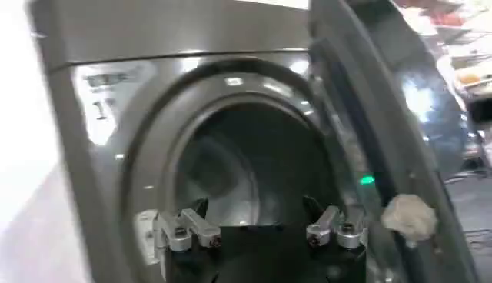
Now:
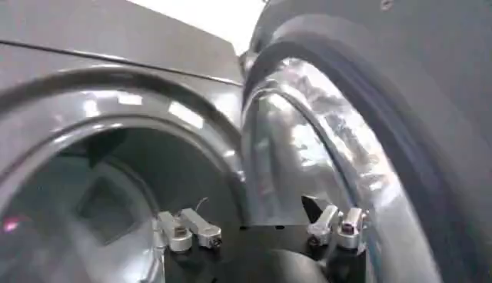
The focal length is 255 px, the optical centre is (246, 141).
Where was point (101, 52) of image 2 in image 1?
[210, 49]
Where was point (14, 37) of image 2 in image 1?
[158, 53]
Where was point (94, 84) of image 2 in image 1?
[207, 75]
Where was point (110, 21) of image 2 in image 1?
[208, 21]
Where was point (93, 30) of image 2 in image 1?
[199, 32]
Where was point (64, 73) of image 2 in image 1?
[189, 71]
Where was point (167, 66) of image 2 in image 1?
[255, 48]
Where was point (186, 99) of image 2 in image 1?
[273, 73]
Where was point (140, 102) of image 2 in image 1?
[240, 83]
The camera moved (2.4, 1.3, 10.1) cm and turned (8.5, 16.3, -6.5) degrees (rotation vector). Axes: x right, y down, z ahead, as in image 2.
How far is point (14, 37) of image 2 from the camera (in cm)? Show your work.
Same point in image 1: (158, 53)
Lens distortion: small
Corrected for the turn = (158, 53) rotated by (-8.5, -16.3, 6.5) degrees = (82, 70)
Parallax in x = 82 - 14 = 68 px
Pixels from centre = 82 - 246 = -164 px
Depth = (focal length * move right - pixels from centre * move ahead) / parallax = (255 * 2.4 - (-164) * 10.1) / 68 = (612 - (-1656.4)) / 68 = 2268.4 / 68 = 33.4 cm
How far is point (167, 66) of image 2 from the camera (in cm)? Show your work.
Same point in image 1: (255, 48)
Lens distortion: small
Corrected for the turn = (255, 48) rotated by (-8.5, -16.3, 6.5) degrees = (191, 85)
Parallax in x = 191 - 167 = 24 px
Pixels from centre = 191 - 246 = -55 px
Depth = (focal length * move right - pixels from centre * move ahead) / parallax = (255 * 2.4 - (-55) * 10.1) / 24 = (612 - (-555.5)) / 24 = 1167.5 / 24 = 48.6 cm
